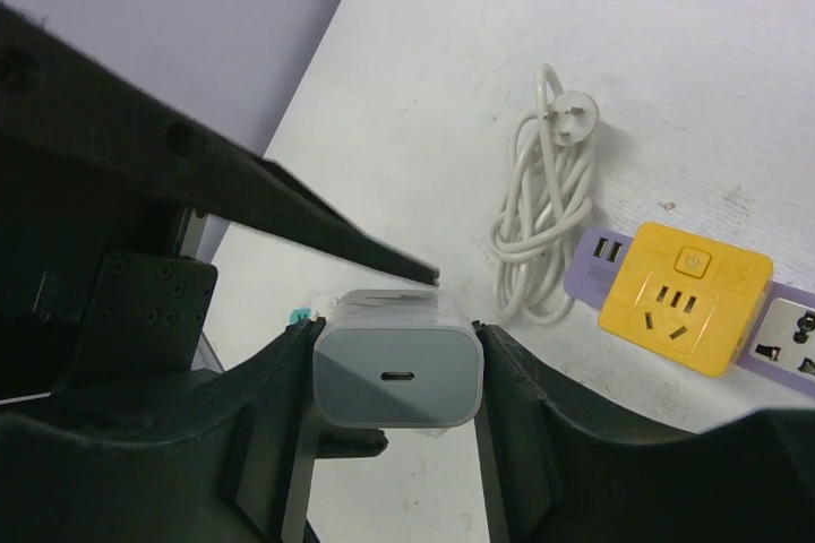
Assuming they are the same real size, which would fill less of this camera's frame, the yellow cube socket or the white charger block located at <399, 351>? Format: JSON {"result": "the yellow cube socket"}
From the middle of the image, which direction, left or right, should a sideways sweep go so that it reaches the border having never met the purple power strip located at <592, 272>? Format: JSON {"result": "left"}
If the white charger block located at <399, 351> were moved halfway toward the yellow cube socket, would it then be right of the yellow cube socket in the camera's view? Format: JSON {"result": "no"}
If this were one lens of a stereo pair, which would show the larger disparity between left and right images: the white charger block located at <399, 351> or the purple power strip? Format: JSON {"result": "the white charger block"}
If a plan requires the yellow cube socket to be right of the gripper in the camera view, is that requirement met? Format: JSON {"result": "yes"}
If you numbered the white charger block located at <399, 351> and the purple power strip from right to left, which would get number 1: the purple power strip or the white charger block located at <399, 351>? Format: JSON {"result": "the purple power strip"}
